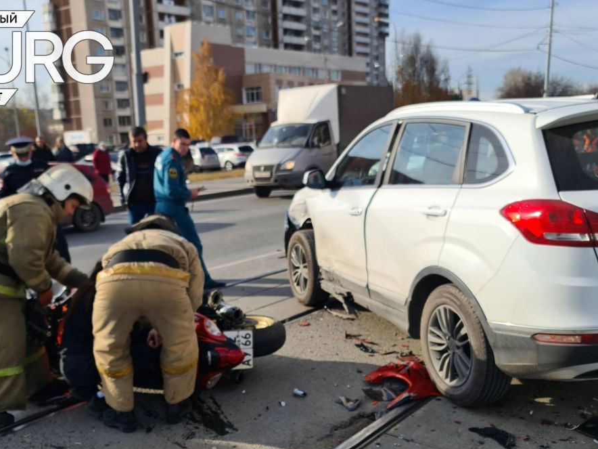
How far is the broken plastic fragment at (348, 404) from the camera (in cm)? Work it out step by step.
Edge pixels: (335, 400), (360, 404)
Actual size ≈ 16.8 cm
Size in the image = √((360 - 335)² + (404 - 400)²) = 25 px
Focal length ≈ 640 px
Distance from the camera = focal length × actual size / size in the image = 640 × 16.8 / 25 = 430.1 cm
